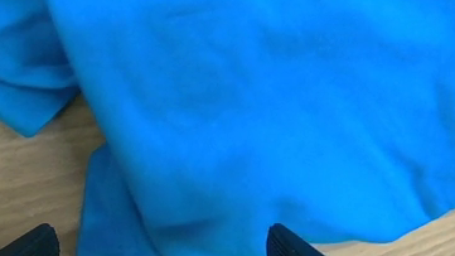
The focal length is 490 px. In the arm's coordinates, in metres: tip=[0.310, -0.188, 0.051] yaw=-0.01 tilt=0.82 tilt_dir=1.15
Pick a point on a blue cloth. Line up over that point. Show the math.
Blue cloth: pixel (309, 48)
Where the gripper would land: (141, 215)
Offset right in the image ≈ 0.054 m
Offset up in the image ≈ 0.055 m
Image right, in the arm's axes = (cos(yaw), sin(yaw)) = (cos(-0.01), sin(-0.01)) = (1.000, -0.010)
Image up, in the arm's axes = (-sin(yaw), cos(yaw)) = (0.010, 1.000)
Move = offset right * image right + offset up * image up = 0.054 * (1.000, -0.010) + 0.055 * (0.010, 1.000) = (0.055, 0.054) m
New position = tip + move = (0.310, -0.188) + (0.055, 0.054) = (0.365, -0.134) m
Distance to move = sqrt(0.055^2 + 0.054^2) = 0.077 m
Lined up to begin with (within 0.02 m)? 0.077 >= 0.02, so no
